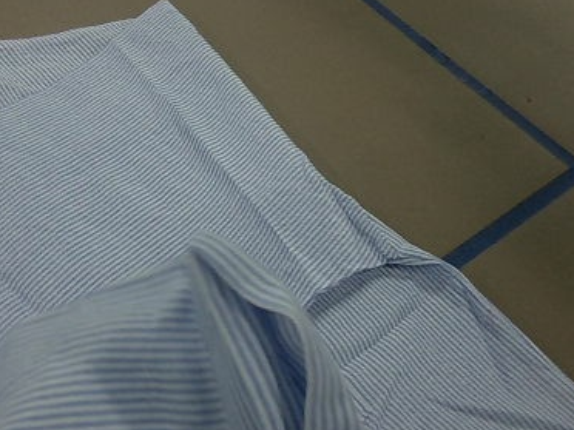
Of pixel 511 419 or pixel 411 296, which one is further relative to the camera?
pixel 411 296

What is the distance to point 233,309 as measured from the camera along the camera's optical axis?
219 millimetres

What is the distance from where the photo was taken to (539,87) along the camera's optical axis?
47.3 centimetres

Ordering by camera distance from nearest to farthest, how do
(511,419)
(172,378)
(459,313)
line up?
(172,378)
(511,419)
(459,313)

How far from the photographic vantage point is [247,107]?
401 mm

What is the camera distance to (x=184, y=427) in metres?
0.249

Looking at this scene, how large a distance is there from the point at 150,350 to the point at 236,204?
0.414 feet

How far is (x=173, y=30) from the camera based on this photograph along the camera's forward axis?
0.435 metres

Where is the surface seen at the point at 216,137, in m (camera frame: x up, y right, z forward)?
(0.042, -0.038, 0.388)

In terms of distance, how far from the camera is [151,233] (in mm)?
346

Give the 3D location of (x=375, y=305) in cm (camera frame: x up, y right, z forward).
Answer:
(-4.3, 4.2, 34.1)

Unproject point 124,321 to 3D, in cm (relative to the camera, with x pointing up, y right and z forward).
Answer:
(-3.8, -5.8, 25.7)

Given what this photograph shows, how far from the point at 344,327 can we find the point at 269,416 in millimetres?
125

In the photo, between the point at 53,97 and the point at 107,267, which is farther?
the point at 53,97

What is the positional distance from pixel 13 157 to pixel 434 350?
0.744 ft

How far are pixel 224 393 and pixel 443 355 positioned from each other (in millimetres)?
140

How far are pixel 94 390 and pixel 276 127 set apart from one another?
0.192 m

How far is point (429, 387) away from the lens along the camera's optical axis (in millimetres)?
320

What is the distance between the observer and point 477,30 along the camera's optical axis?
0.503 m

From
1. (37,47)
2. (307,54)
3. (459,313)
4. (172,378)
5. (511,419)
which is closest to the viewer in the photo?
(172,378)

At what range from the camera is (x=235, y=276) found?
0.724 feet

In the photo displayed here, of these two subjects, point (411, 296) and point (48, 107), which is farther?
point (48, 107)

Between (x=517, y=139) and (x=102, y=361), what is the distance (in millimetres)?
293
